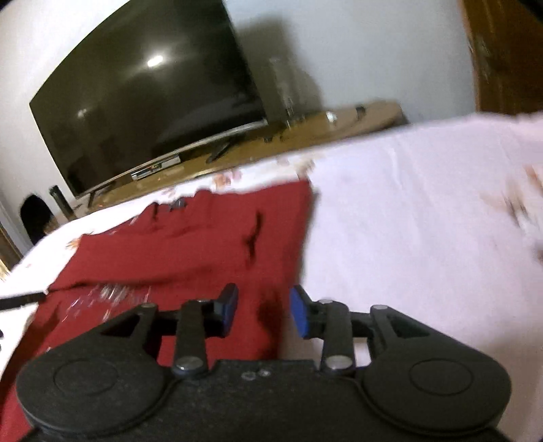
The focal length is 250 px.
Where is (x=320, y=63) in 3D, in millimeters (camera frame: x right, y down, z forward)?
(200, -704, 884)

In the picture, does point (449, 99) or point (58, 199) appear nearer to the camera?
point (449, 99)

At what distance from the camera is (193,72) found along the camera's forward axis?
729 millimetres

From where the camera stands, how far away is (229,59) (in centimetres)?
69.7

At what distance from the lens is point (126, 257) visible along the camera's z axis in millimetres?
310

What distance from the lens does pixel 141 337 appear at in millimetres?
66

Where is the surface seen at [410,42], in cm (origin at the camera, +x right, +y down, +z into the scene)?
(59.4, -81.2, 74.4)

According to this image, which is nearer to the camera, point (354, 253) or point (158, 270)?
point (354, 253)

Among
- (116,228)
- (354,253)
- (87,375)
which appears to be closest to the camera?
(87,375)

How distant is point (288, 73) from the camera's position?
83.1 centimetres

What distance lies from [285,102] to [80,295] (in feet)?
2.988

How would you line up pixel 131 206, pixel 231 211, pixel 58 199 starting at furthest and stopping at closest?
pixel 58 199, pixel 131 206, pixel 231 211

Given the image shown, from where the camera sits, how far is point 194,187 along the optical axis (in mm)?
451

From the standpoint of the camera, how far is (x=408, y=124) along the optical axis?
977mm

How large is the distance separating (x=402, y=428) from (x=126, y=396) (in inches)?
2.26

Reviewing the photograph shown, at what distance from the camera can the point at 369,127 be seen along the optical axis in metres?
0.721

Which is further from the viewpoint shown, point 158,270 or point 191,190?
point 191,190

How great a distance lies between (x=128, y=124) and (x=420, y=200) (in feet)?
3.475

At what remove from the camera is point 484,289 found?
13.9 centimetres

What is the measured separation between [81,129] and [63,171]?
33.9 cm

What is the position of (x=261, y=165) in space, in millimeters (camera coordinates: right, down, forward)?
(-20, -117, 439)

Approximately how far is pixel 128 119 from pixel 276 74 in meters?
0.617

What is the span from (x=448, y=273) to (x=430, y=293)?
1.04 inches
